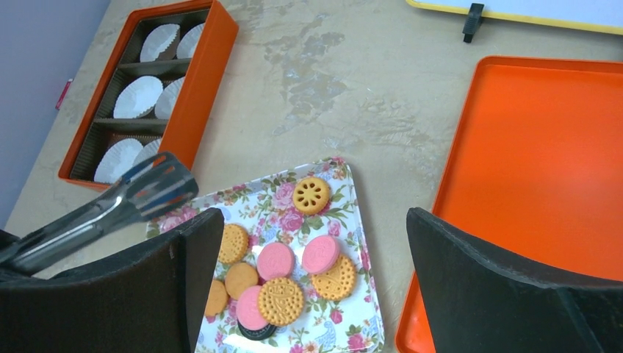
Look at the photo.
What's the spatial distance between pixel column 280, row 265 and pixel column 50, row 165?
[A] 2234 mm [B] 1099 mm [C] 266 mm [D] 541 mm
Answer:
D
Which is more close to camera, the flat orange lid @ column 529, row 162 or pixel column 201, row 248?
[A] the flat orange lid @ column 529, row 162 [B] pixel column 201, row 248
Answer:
B
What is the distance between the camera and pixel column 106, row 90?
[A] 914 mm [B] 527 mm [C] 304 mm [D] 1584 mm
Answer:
B
